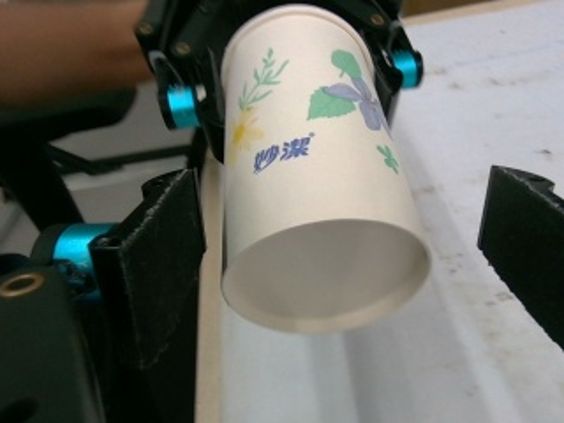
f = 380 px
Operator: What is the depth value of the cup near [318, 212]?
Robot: approx. 8.3 cm
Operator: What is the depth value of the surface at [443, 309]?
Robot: approx. 20.8 cm
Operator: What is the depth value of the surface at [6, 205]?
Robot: approx. 146.7 cm
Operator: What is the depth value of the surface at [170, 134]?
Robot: approx. 156.4 cm
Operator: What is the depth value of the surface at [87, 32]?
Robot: approx. 30.9 cm
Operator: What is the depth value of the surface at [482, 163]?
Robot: approx. 28.7 cm
